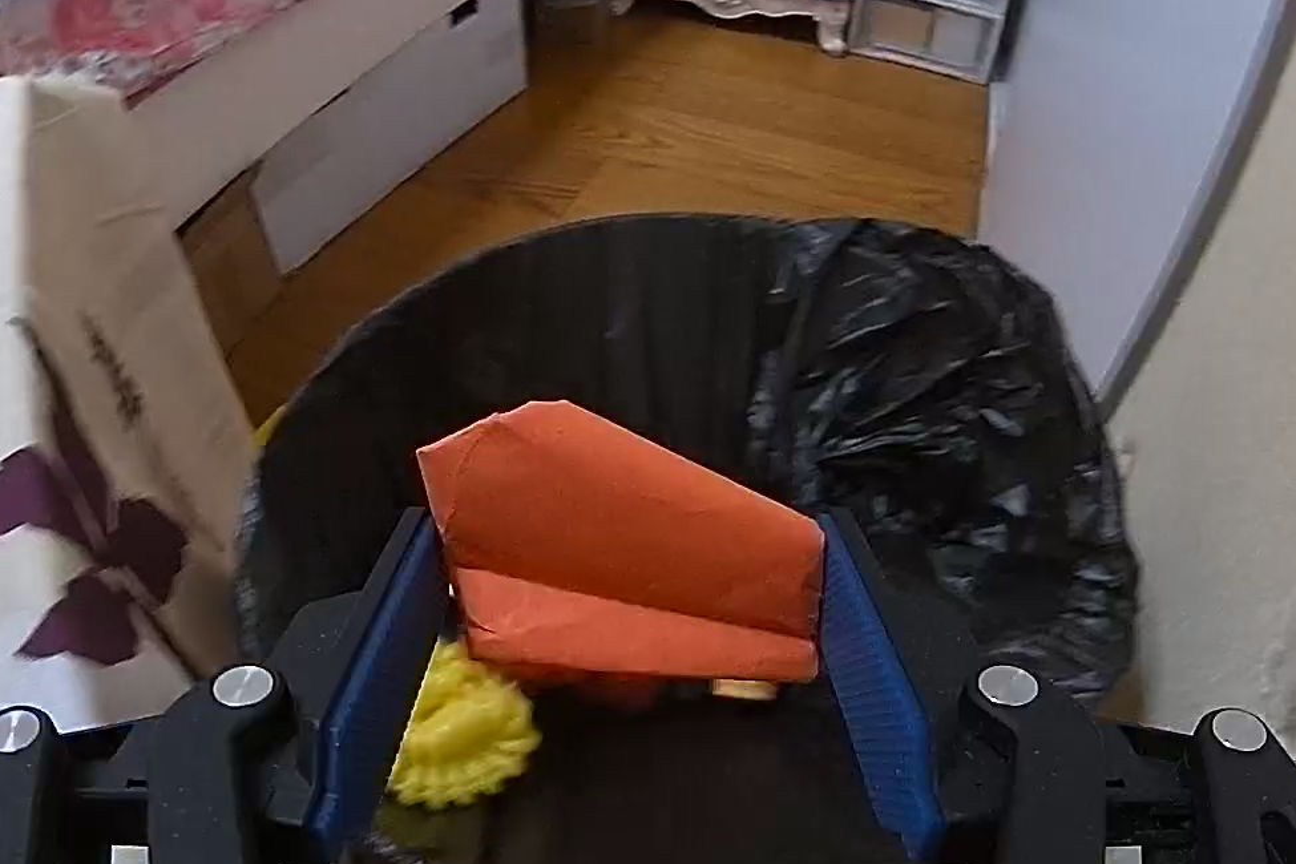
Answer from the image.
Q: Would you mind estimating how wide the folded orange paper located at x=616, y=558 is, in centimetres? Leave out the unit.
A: 3.6
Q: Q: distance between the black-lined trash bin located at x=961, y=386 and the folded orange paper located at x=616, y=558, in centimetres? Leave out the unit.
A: 20.7
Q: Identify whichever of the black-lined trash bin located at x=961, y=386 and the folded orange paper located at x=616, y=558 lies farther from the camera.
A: black-lined trash bin
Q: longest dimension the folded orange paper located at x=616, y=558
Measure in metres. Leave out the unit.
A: 0.052
